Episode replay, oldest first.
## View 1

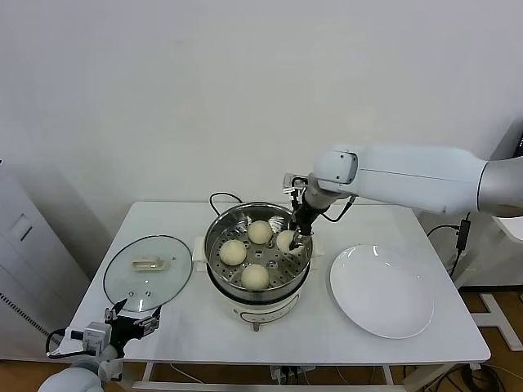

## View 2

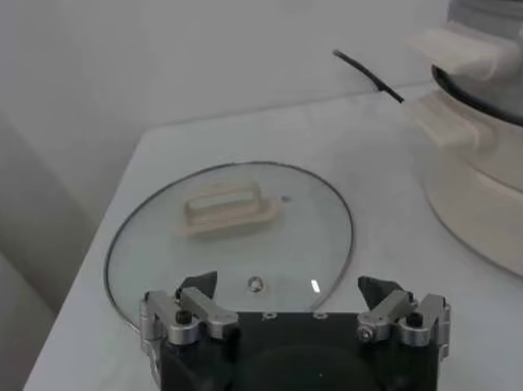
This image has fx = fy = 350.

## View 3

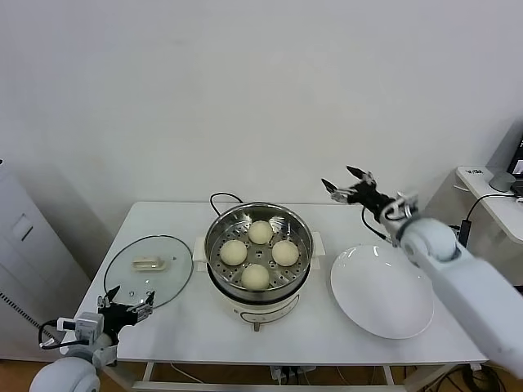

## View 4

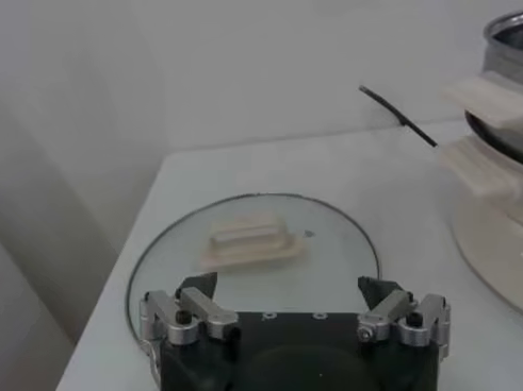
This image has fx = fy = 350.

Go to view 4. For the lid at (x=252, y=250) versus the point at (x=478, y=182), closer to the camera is the point at (x=478, y=182).
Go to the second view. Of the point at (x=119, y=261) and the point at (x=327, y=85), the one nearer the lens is the point at (x=119, y=261).
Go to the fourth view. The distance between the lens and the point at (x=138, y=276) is 0.410 meters.
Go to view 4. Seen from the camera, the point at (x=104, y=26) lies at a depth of 0.540 meters.
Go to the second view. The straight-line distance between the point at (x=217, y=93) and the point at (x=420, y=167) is 0.369 meters.
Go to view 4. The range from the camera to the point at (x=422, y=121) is 0.655 meters.
